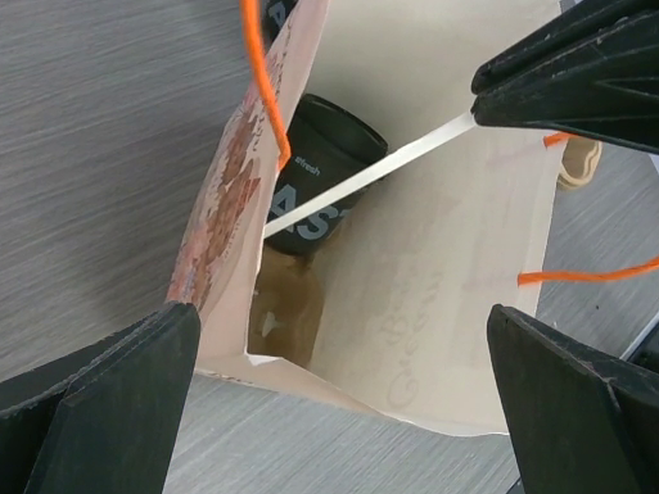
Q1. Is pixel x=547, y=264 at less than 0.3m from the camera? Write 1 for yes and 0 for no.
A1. 0

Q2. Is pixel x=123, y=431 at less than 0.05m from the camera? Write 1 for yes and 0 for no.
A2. 0

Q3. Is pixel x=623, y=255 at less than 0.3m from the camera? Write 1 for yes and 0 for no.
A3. 0

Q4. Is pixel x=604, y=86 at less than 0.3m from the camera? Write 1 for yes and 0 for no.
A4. 1

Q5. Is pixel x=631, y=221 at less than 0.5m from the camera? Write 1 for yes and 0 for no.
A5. 0

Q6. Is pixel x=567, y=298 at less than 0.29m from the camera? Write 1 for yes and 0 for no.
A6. 0

